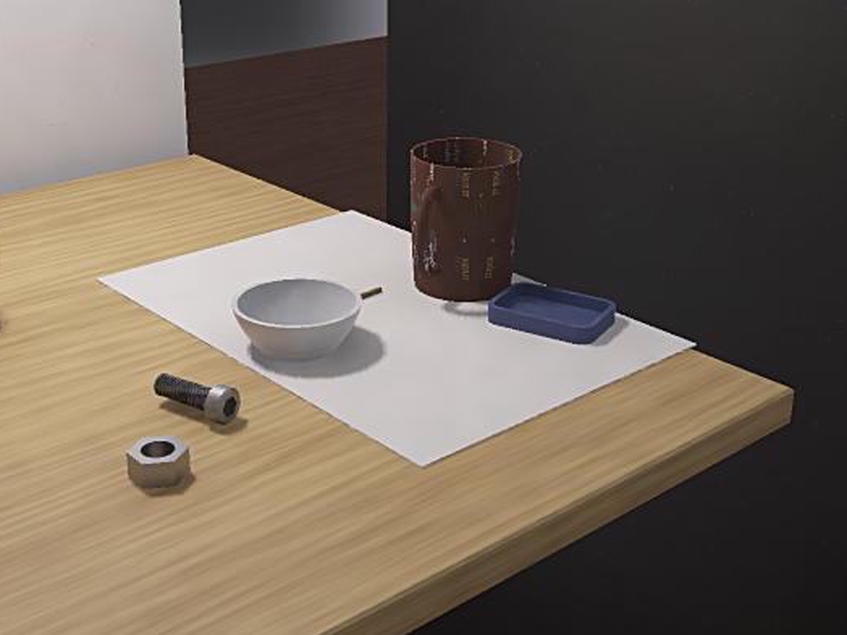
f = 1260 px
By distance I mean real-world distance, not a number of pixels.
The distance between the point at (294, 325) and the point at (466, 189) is 17 centimetres.
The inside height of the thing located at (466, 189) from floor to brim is 11 centimetres.
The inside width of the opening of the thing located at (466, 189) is 8 centimetres.
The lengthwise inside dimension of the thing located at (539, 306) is 8 centimetres.
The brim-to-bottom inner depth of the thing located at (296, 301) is 3 centimetres.
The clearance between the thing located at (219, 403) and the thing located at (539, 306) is 23 centimetres.
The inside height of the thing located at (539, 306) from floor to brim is 1 centimetre.
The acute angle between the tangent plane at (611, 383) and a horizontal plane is 5 deg.
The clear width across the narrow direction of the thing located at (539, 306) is 5 centimetres.
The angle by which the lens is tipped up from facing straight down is 66 deg.
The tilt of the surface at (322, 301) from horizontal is 63 deg.
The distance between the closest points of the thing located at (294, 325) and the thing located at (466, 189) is 6 centimetres.
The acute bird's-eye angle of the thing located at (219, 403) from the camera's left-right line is 32 deg.
